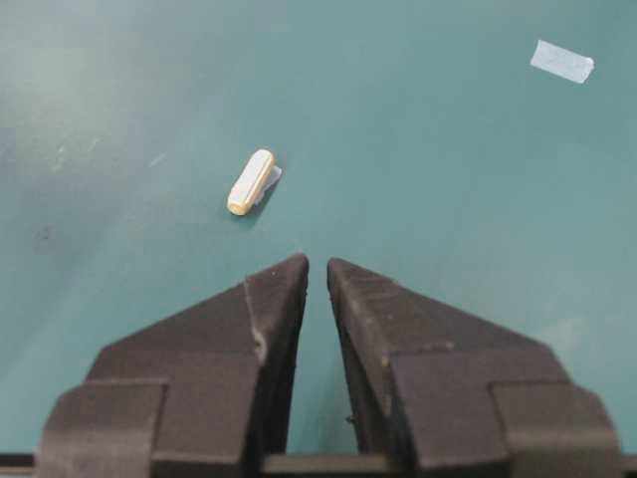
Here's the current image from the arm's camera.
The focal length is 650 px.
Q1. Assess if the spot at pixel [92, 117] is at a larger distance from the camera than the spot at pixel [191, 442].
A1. Yes

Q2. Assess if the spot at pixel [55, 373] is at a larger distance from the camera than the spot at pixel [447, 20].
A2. No

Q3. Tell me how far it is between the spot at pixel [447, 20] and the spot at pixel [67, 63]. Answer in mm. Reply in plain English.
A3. The real-world distance between the spot at pixel [447, 20] and the spot at pixel [67, 63] is approximately 158 millimetres.

